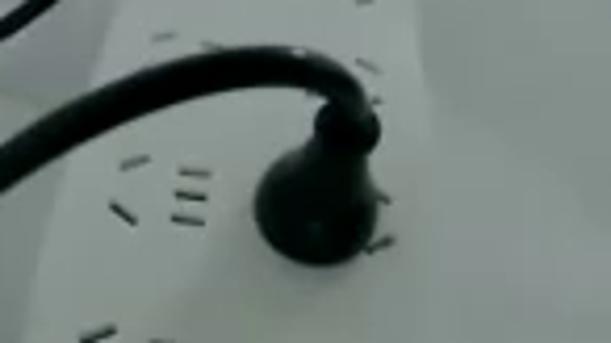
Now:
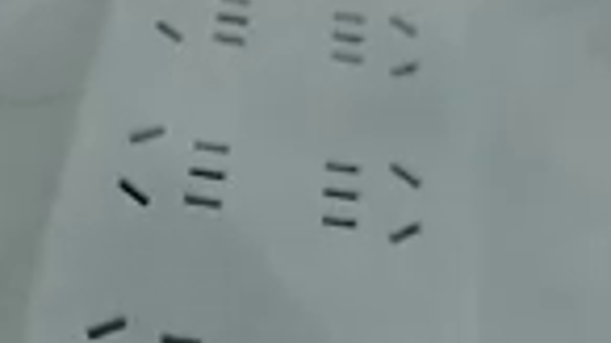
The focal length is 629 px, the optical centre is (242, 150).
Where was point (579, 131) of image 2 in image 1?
[548, 161]
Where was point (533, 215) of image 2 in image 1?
[504, 237]
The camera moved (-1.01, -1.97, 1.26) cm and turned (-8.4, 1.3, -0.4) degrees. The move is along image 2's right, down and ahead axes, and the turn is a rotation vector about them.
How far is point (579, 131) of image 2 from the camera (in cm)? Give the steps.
Same point in image 1: (548, 161)
Lens distortion: too large to triangulate
Depth by eye ≈ 19.6 cm
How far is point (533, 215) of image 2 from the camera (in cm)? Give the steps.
Same point in image 1: (504, 237)
Lens distortion: too large to triangulate
Depth by eye ≈ 18.2 cm
